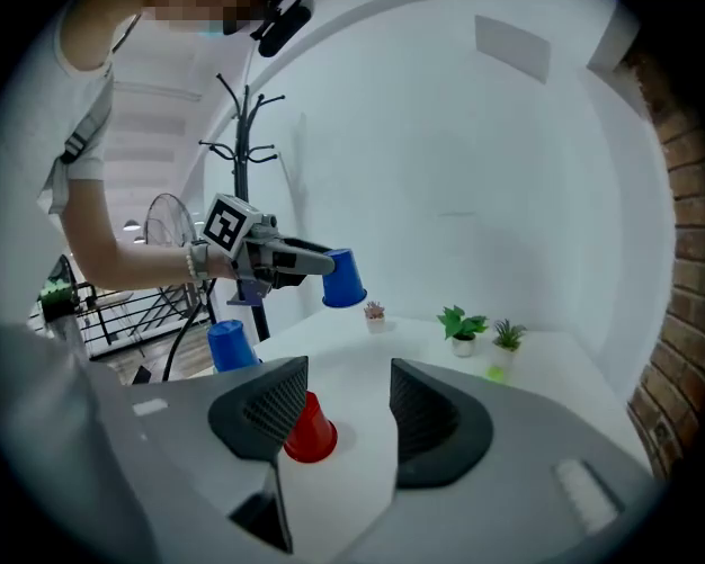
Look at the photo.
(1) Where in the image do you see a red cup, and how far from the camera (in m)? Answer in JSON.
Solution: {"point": [310, 431], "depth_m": 0.14}
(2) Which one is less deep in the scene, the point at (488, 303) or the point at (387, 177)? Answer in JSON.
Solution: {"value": "point at (488, 303)"}
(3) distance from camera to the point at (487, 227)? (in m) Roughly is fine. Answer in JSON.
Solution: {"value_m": 0.36}
